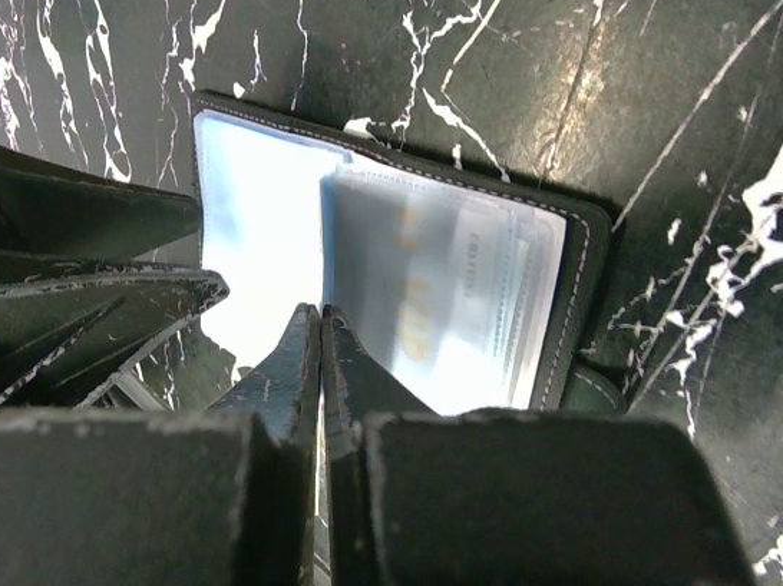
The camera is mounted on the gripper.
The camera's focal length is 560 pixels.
Prompt: How much farther forward along the gripper's pointing direction is the card holder near (297, 250) than the fingertips? Tell me briefly.
Response: 4.2 cm forward.

Prompt: how far sideways is the card holder near (297, 250) from the tool tip
Tell me briefly.
Response: Best guess: 0.9 cm to the left.

